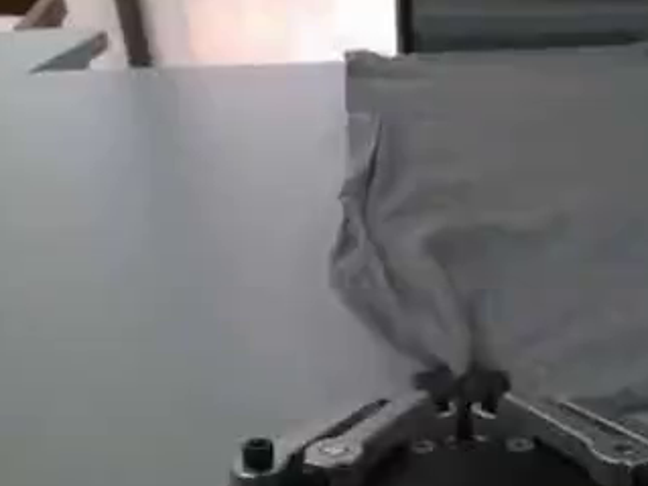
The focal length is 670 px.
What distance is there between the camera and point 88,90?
58.3 cm

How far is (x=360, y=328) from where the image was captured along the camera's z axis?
25.8 cm

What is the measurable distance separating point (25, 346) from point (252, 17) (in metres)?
1.571

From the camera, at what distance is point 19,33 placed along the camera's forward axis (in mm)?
815

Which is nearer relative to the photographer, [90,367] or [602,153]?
[90,367]

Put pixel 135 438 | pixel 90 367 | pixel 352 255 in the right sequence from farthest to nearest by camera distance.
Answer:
1. pixel 352 255
2. pixel 90 367
3. pixel 135 438

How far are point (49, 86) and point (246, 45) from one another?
3.987 ft

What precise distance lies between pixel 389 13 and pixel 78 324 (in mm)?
1511

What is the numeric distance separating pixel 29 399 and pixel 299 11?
1577 mm

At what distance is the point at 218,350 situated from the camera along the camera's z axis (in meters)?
0.256

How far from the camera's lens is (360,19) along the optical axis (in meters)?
1.663

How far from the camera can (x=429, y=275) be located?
27.8cm

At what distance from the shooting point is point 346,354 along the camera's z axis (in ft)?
0.803

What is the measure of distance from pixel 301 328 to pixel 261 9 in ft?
5.174

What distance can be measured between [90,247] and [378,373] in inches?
6.72

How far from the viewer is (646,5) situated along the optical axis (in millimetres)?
1071

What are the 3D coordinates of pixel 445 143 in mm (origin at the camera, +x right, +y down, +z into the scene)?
(77, -62, 413)

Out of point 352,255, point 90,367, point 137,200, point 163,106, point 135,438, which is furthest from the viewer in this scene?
point 163,106

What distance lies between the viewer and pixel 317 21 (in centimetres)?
168.9

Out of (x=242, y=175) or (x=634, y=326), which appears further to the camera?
(x=242, y=175)

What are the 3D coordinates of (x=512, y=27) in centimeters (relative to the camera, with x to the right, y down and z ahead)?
(31.7, -36.1, 107.9)

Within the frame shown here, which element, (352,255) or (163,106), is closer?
(352,255)

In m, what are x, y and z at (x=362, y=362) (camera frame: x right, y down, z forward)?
(0.015, 0.042, 0.241)
